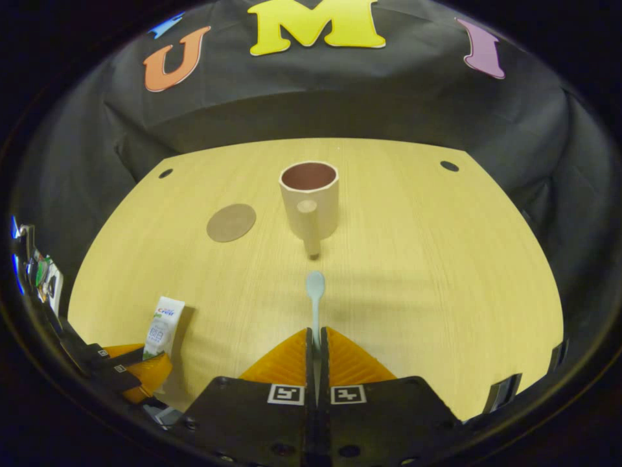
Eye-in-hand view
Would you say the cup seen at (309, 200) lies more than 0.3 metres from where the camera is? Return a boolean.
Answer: False
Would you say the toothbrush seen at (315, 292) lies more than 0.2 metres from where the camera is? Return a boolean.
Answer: False
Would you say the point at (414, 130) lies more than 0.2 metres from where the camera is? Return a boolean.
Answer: True
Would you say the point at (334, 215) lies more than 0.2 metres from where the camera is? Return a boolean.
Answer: True
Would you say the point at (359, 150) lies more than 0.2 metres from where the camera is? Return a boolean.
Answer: True
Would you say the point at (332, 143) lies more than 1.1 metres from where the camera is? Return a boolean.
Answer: False
